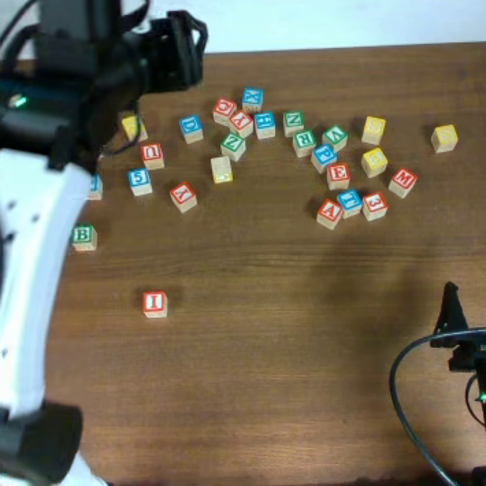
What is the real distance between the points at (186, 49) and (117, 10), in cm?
10.6
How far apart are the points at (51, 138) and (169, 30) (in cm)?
19.3
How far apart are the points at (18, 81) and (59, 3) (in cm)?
6.5
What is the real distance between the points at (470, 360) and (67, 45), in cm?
53.4
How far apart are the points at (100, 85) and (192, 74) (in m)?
0.15
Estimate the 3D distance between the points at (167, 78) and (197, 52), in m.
0.06
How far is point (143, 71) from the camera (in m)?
0.55
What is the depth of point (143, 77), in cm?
54.9
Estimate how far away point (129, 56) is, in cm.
53.4
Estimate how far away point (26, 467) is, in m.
0.42
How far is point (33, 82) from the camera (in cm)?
44.0
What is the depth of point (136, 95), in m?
0.55
